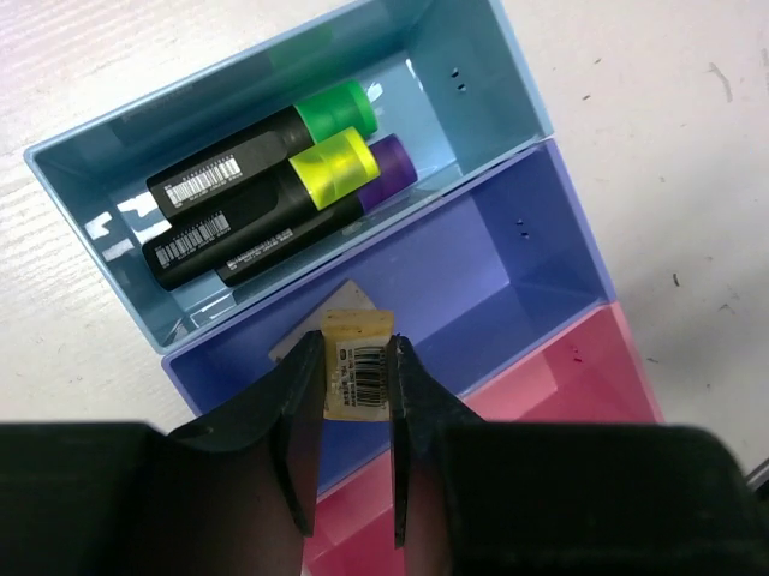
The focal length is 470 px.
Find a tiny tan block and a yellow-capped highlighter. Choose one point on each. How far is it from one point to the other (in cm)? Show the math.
Tiny tan block: at (357, 324), depth: about 13.7 cm
Yellow-capped highlighter: at (334, 166), depth: about 20.0 cm
Difference across the image: about 6.4 cm
Depth difference = 20.0 - 13.7 = 6.3 cm
Straight-line distance = sqrt(difference across the image^2 + depth difference^2) = sqrt(6.4^2 + 6.3^2) = 9.0 cm
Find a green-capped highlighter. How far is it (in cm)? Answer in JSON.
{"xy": [337, 114], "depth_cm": 21.2}
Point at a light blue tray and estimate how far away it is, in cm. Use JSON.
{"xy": [72, 198], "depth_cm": 15.1}
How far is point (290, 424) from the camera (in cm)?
8.7
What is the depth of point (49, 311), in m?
0.207
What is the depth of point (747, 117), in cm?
30.4
